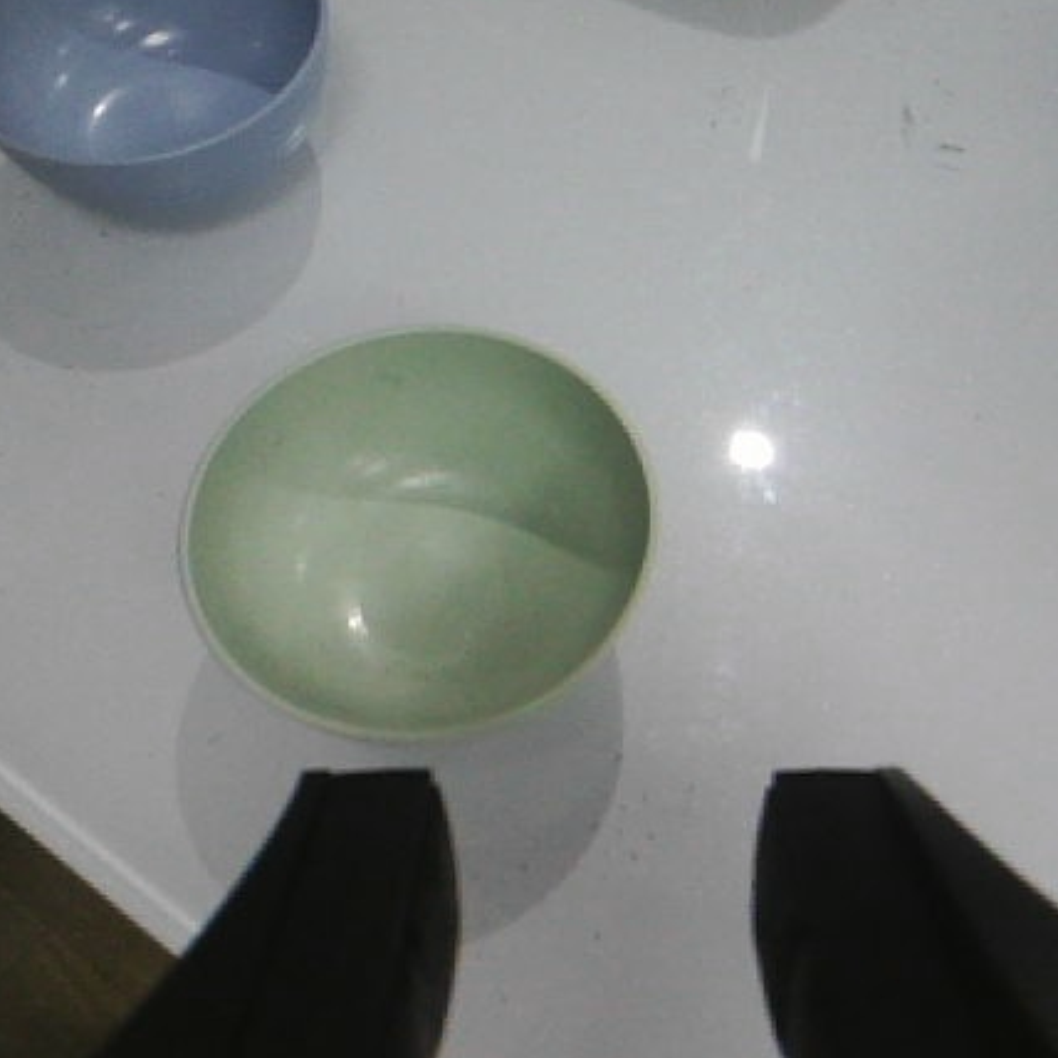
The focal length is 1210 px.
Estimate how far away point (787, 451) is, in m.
0.421
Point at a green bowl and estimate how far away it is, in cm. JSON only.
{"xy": [416, 527], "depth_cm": 39.2}
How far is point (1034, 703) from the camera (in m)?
0.377
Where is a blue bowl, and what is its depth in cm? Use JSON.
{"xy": [152, 92], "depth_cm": 49.8}
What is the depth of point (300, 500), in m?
0.378
